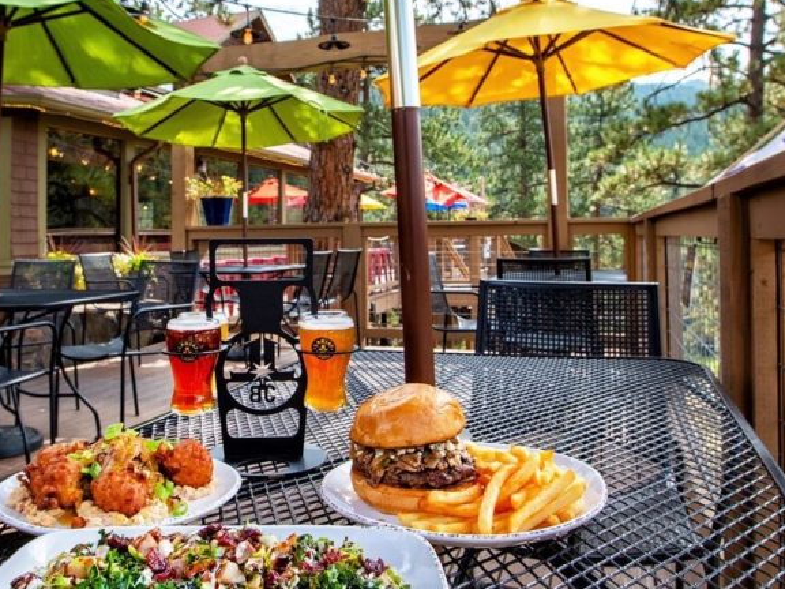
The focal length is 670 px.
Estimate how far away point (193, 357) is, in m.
1.083
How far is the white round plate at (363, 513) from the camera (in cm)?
80.0
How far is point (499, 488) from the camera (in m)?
0.775
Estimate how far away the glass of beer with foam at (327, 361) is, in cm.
112.8
